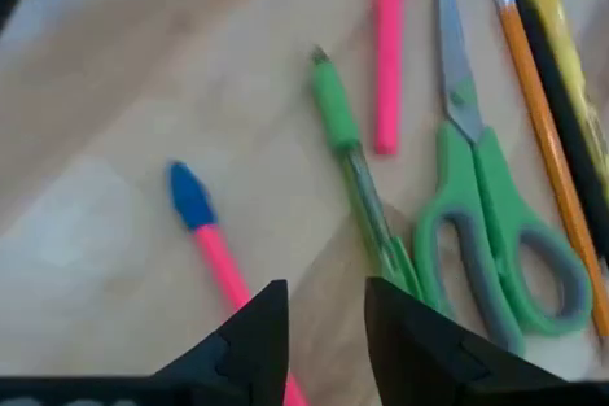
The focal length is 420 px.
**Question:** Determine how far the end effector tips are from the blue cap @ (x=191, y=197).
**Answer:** 6.1 centimetres.

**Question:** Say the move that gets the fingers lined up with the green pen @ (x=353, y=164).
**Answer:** Right: 1.2 centimetres, up: 2.3 centimetres.

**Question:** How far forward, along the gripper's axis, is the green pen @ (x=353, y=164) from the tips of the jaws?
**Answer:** 6.3 centimetres.

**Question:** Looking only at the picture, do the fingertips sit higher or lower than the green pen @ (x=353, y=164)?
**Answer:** Lower.

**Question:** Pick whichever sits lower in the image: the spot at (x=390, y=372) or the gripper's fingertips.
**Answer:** The spot at (x=390, y=372).

